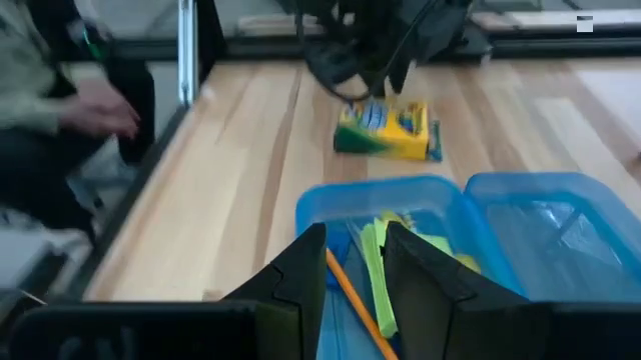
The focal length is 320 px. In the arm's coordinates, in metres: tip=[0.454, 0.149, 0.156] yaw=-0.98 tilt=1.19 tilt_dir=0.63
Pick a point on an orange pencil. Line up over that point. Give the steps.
Orange pencil: at (337, 270)
Spot straight below the gripper: below the picture
Gap right in the picture ≈ -0.011 m
Gap up in the picture ≈ 0.079 m
Picture right, in the arm's axes = (cos(yaw), sin(yaw)) = (cos(-0.98), sin(-0.98)) = (0.557, -0.830)
Picture up, in the arm's axes = (-sin(yaw), cos(yaw)) = (0.830, 0.557)
Move = gap right * picture right + gap up * picture up = -0.011 * (0.557, -0.830) + 0.079 * (0.830, 0.557) = (0.059, 0.053) m
Goal = tip + move = (0.454, 0.149) + (0.059, 0.053) = (0.513, 0.202) m
Length of the move = sqrt(0.059^2 + 0.053^2) = 0.079 m
Lined up to begin with (within 0.02 m)? 0.079 >= 0.02, so no
